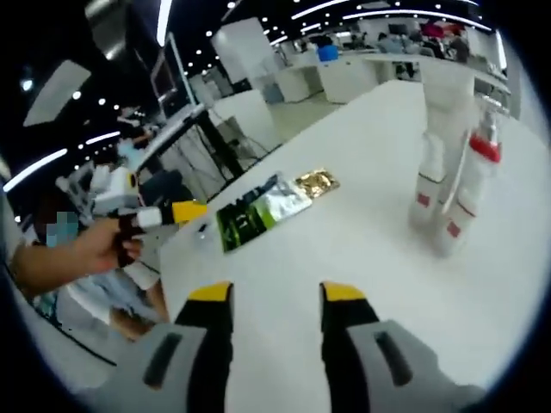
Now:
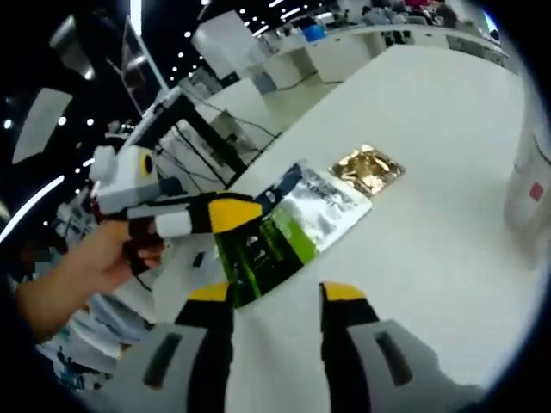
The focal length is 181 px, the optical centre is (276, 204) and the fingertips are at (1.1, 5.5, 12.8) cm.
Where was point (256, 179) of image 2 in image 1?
[246, 183]
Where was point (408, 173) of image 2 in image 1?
[341, 187]
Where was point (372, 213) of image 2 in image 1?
[311, 208]
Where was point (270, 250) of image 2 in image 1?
[250, 222]
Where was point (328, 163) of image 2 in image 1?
[295, 176]
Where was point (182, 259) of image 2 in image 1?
[187, 229]
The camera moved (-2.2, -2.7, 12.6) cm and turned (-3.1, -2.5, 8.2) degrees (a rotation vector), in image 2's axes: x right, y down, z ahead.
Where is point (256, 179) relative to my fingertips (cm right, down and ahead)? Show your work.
Same point in image 1: (246, 183)
Lens distortion: small
Without the rotation = (246, 183) rotated by (3.1, 2.5, -8.2) degrees = (250, 177)
Shift in x = 250 - 256 = -6 px, too small to triangulate
Estimated depth ~ 26.2 cm
Right of the camera = (x - centre x) * depth / focal length = (256 - 276) * 26.2 / 181 = -2.9 cm
Down from the camera = (y - centre y) * depth / focal length = (179 - 204) * 26.2 / 181 = -3.6 cm
From the fingertips = (right, down, depth) - fingertips = (-2.9, -3.6, 26.2) - (1.1, 5.5, 12.8) = (-4.0, -9.1, 13.4) cm
Between the fingers? no
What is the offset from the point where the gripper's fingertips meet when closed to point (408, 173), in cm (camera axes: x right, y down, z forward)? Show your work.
Same point in image 1: (341, 187)
Lens distortion: too large to triangulate
Estimated depth ~ 14.2 cm
Right of the camera ~ 13.1 cm
Down from the camera ~ -3.1 cm
From the fingertips = (right, down, depth) - fingertips = (13.1, -3.1, 14.2) - (1.1, 5.5, 12.8) = (12.0, -8.6, 1.4) cm
Between the fingers? no
